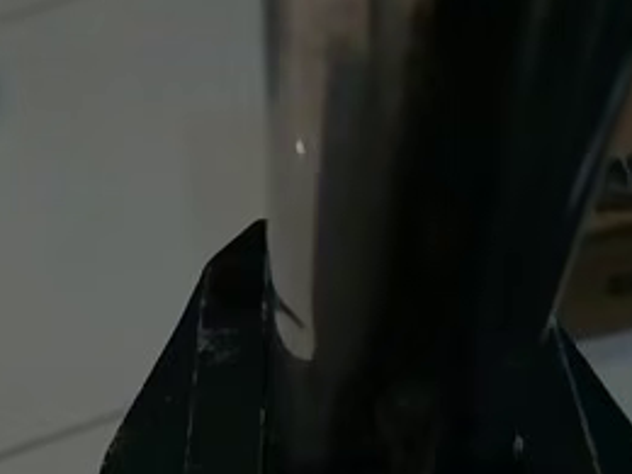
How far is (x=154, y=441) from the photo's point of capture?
2.74 inches

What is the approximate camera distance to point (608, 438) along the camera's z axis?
0.230ft

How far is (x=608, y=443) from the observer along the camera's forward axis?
7.0 cm

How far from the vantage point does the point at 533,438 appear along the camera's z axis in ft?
0.229

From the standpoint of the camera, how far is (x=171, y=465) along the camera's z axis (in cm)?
6.8

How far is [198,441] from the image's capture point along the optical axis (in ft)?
0.225

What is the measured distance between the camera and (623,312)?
87.2 cm

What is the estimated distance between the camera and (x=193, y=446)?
0.068 metres

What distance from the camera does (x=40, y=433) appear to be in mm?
899
